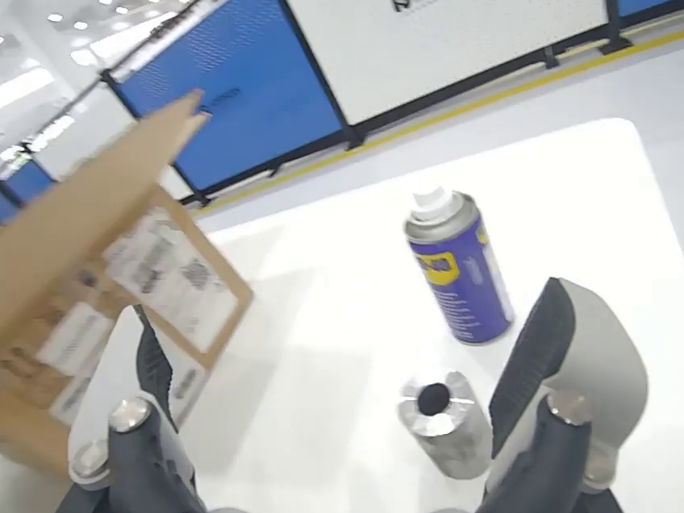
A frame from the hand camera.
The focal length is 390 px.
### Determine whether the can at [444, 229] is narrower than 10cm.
yes

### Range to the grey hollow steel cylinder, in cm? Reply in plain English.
Looking through the camera, the grey hollow steel cylinder is about 18.2cm away.

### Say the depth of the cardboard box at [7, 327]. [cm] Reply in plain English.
The cardboard box at [7, 327] sits 24.1cm from the camera.

